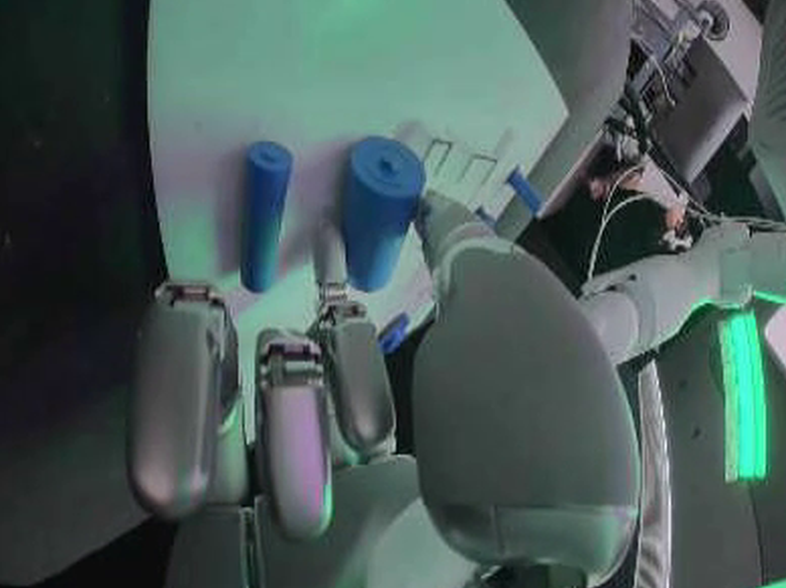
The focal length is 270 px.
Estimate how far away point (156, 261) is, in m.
0.08
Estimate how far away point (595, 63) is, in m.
0.22
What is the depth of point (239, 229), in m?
0.10
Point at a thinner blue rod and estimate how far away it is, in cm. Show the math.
Location: (265, 213)
Edges: (259, 292), (270, 141)
Apparent size = sqrt((270 - 259)**2 + (292 - 141)**2) = 151 px
Actual size ~ 5.0 cm
Distance = focal length * actual size / apparent size = 270 * 5.0 / 151 = 8.9 cm
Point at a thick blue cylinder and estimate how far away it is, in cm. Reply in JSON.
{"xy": [382, 213], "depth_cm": 10.5}
